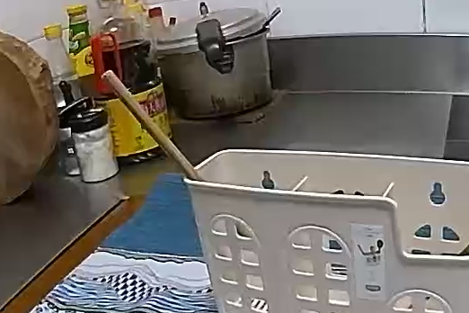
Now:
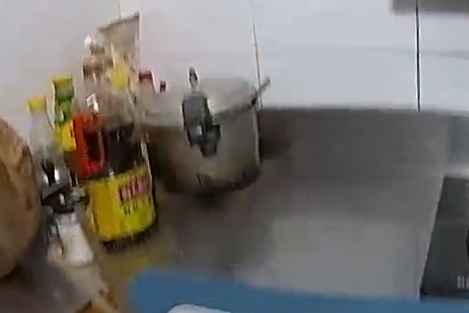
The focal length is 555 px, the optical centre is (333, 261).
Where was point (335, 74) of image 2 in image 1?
[342, 4]
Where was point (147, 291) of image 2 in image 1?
[171, 191]
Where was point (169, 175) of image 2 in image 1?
[181, 103]
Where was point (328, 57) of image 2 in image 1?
out of view
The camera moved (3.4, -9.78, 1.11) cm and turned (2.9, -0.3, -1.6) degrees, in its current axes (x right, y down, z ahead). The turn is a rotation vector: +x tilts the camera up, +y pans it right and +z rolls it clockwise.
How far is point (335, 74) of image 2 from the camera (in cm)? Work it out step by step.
Match in image 1: (342, 4)
Lens distortion: too large to triangulate
Depth by eye ≈ 105.5 cm
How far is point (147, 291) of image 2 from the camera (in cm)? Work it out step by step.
Match in image 1: (171, 191)
Lens distortion: too large to triangulate
Depth by eye ≈ 66.6 cm
